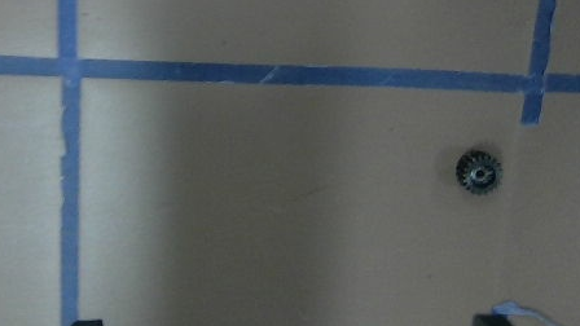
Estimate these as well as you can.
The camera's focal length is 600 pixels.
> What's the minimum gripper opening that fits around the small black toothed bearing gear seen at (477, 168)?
Roughly 2.4 cm.
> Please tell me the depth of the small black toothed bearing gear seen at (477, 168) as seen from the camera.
Roughly 31.6 cm.
